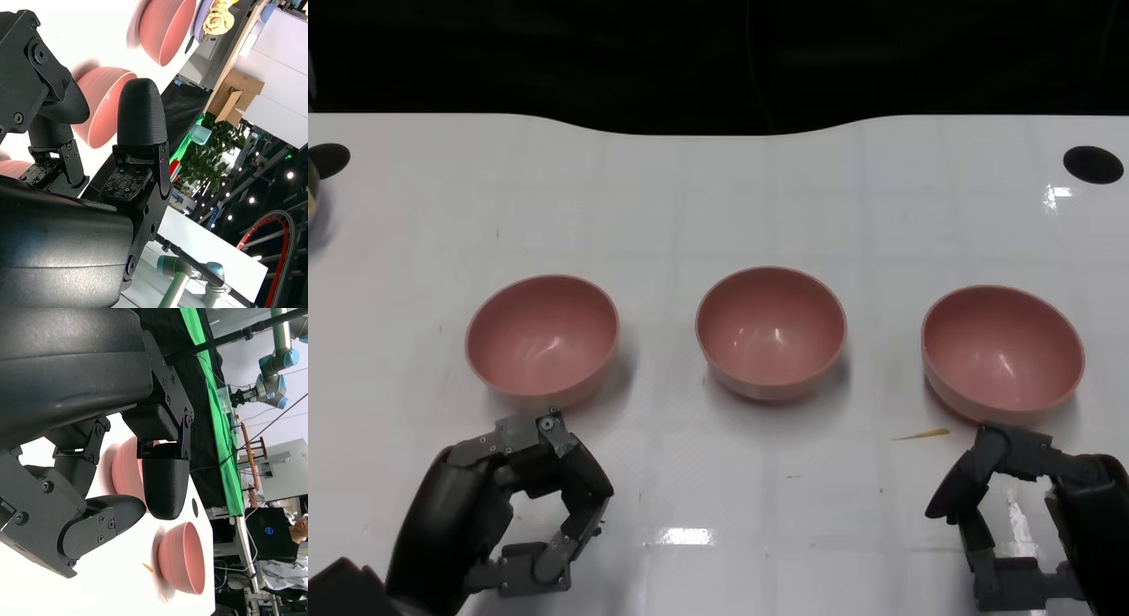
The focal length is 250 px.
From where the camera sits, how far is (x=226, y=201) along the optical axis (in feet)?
18.328

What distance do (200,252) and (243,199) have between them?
12.163 ft

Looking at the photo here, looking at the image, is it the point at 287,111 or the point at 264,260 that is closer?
the point at 287,111

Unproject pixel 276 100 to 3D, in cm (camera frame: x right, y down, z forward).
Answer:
(106.9, -47.0, 226.5)

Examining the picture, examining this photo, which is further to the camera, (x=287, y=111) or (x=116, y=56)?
(x=287, y=111)

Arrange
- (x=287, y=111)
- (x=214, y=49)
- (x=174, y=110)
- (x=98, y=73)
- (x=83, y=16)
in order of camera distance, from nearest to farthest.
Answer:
1. (x=83, y=16)
2. (x=98, y=73)
3. (x=174, y=110)
4. (x=214, y=49)
5. (x=287, y=111)

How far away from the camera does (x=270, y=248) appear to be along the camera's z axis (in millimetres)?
5189

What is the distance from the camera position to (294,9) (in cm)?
188.0

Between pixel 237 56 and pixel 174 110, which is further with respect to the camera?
pixel 237 56

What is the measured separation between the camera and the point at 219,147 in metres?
3.886

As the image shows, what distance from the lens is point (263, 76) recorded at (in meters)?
2.136

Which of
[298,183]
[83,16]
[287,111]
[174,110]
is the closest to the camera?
[83,16]

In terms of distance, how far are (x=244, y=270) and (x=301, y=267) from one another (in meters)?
2.910

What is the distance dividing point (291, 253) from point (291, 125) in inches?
113.69

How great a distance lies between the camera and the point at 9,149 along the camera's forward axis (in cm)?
27.5

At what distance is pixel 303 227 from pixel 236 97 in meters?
3.325

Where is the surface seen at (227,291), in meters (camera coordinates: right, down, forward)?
(0.297, 0.555, 1.029)

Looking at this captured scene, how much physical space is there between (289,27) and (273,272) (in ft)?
15.041

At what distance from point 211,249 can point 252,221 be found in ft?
12.238

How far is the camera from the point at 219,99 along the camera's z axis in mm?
2198

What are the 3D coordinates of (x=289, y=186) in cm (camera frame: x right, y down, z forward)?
(266.2, 64.0, 510.4)

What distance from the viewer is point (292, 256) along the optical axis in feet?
14.103

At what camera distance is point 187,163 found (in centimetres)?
384.5
